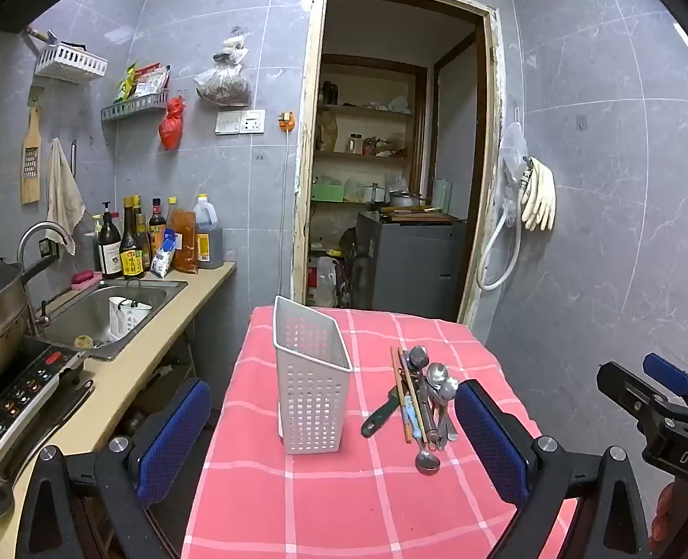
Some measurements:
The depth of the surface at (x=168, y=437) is 68 millimeters.
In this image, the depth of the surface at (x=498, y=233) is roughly 1026 millimeters.
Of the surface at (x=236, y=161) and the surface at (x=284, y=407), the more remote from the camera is the surface at (x=236, y=161).
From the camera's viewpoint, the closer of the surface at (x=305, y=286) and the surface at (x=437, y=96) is the surface at (x=305, y=286).
